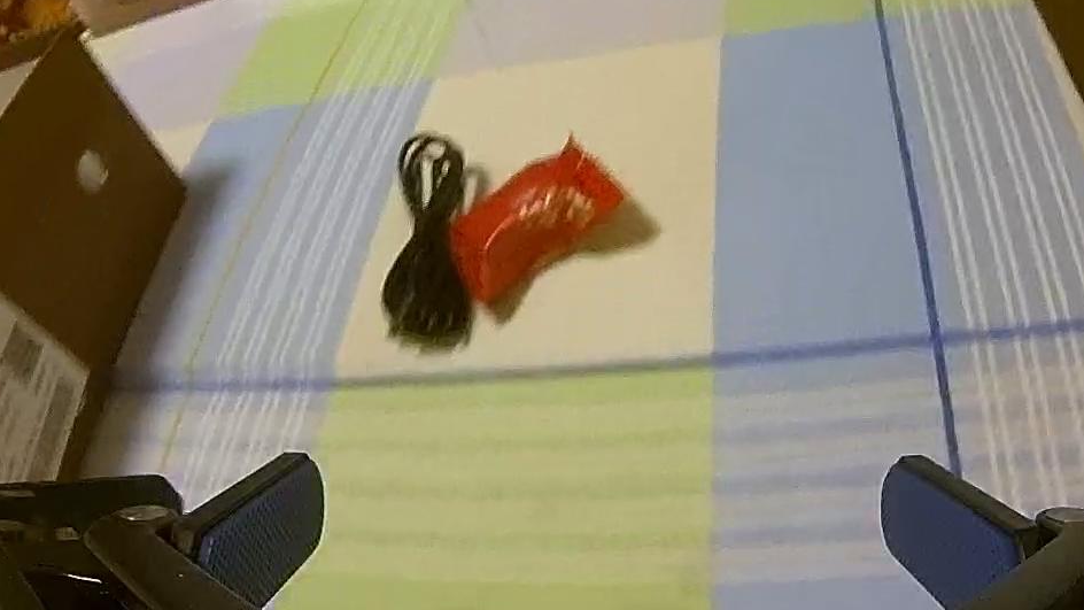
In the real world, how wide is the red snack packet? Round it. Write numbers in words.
Three centimetres.
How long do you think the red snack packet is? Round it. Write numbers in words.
Seven centimetres.
